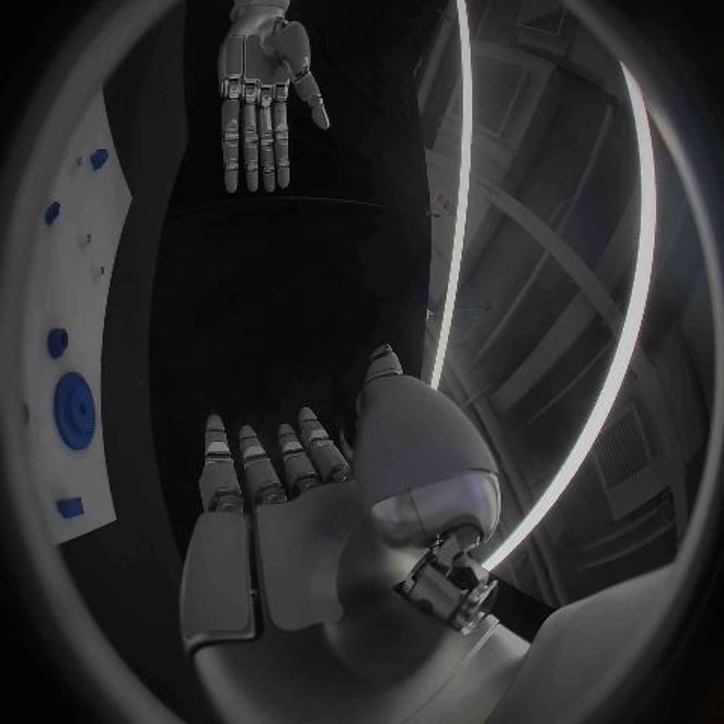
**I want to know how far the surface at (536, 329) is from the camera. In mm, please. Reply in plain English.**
From the viewpoint of this photo, the surface at (536, 329) is 1522 mm away.

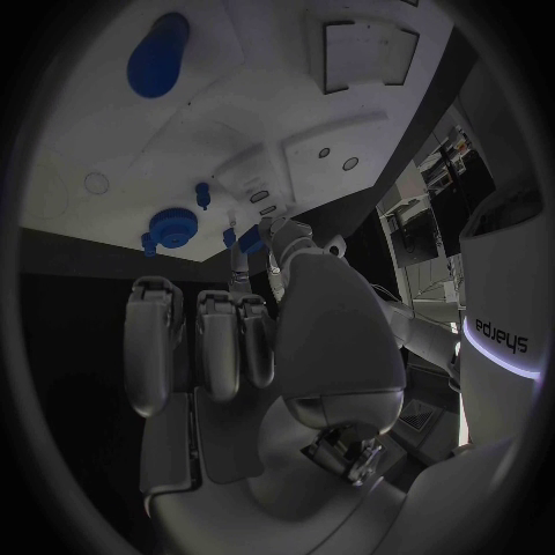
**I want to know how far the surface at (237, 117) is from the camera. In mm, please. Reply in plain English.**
From the viewpoint of this photo, the surface at (237, 117) is 89 mm away.

